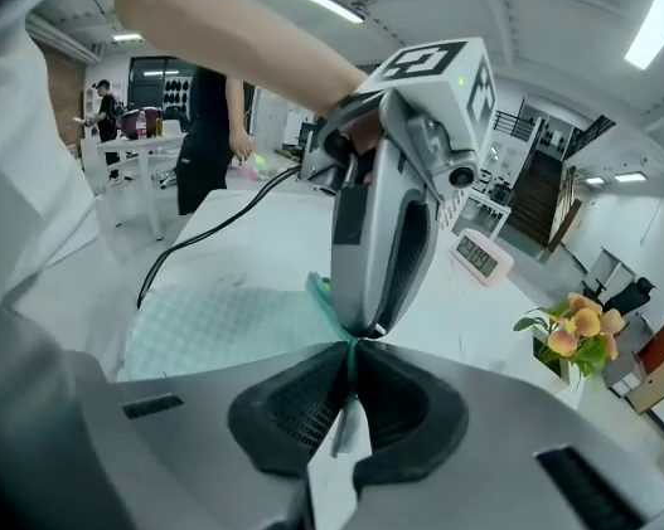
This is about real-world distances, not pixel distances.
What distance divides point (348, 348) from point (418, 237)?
0.288 feet

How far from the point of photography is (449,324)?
0.242 m

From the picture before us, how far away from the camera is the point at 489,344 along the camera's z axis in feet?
0.709

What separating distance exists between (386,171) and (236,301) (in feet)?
0.693

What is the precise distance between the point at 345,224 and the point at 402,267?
0.174 feet

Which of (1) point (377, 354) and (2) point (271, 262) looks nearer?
(1) point (377, 354)

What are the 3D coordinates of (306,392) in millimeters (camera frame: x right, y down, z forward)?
(-11, 51, 70)

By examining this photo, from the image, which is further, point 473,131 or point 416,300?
point 416,300

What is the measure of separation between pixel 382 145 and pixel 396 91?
3.3cm

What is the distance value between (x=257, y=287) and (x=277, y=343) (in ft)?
0.268

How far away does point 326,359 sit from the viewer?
95mm

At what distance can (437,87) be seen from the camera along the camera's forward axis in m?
0.058

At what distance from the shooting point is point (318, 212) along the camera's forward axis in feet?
1.502

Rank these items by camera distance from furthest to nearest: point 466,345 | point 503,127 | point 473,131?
1. point 503,127
2. point 466,345
3. point 473,131

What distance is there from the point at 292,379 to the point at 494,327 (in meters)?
0.335

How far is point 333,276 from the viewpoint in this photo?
10.0cm

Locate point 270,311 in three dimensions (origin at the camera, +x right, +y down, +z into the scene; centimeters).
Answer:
(-7.1, 5.4, 21.6)

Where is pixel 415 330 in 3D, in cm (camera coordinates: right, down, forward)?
(10.6, 8.7, 22.8)

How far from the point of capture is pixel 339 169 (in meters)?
0.136

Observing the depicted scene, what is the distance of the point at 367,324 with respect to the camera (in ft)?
0.300

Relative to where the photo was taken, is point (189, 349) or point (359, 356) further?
point (189, 349)

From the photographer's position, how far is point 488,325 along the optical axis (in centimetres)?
24.6

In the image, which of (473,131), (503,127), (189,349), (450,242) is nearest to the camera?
(473,131)
